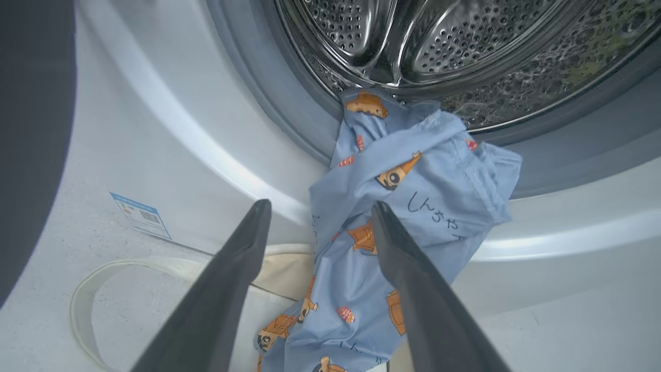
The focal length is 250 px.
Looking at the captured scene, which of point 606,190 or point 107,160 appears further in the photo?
point 107,160

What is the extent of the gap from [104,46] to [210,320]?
0.207m

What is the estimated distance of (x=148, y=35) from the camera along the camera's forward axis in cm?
16.9

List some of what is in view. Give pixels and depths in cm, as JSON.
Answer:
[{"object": "drum", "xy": [392, 41], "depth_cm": 47.5}]

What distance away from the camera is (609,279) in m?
0.260

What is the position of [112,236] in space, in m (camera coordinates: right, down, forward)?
(-0.387, 0.098, 0.434)

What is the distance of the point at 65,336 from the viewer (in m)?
0.339

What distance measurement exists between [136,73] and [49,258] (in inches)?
16.86

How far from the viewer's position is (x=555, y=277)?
27.6 centimetres

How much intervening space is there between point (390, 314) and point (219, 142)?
22.8 centimetres

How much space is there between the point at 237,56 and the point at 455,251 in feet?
0.759

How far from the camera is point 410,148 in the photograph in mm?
199

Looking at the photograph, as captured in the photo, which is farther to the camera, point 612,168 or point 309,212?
point 309,212

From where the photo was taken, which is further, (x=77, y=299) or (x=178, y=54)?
(x=77, y=299)

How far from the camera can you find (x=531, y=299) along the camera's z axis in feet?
1.085

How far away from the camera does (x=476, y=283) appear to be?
0.325 metres

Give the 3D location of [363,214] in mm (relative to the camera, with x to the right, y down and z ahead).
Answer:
(28, 30, 227)

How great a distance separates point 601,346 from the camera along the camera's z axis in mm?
607
